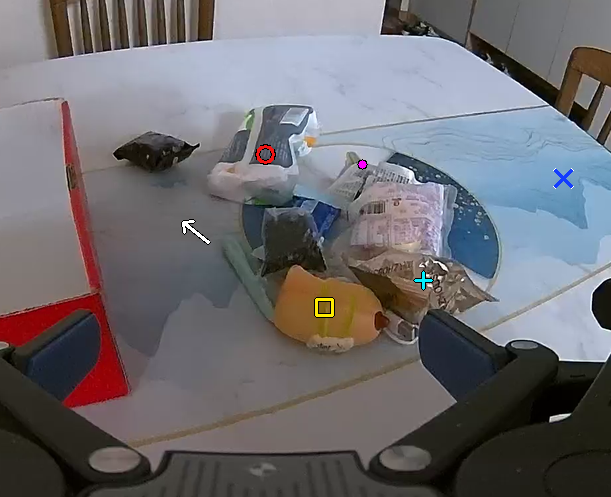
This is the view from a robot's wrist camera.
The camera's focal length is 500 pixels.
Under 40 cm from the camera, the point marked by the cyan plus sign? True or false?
True.
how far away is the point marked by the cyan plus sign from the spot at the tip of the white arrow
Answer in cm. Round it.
About 21 cm.
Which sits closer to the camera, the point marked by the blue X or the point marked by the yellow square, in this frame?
Closer: the point marked by the yellow square
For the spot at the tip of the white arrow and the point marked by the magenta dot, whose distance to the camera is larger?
My answer is the point marked by the magenta dot.
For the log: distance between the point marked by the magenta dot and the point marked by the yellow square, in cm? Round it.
Approximately 23 cm.
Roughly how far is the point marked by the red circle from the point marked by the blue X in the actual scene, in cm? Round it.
About 38 cm.
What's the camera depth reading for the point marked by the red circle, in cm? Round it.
Close to 43 cm.
